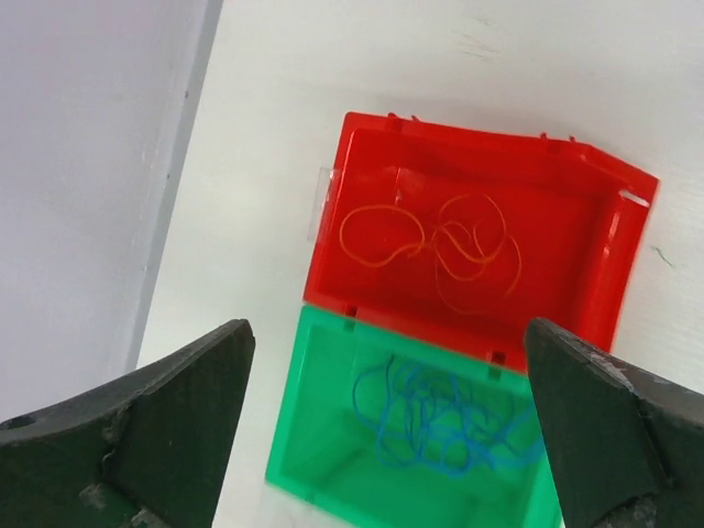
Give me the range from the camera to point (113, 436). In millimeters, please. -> 78 mm
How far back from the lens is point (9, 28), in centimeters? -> 33.4 cm
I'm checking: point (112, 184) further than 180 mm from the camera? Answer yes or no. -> Yes
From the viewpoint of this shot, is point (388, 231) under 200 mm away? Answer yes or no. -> No
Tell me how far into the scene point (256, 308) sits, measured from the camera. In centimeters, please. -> 41.3 cm
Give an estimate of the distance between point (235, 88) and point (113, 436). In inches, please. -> 15.5 in
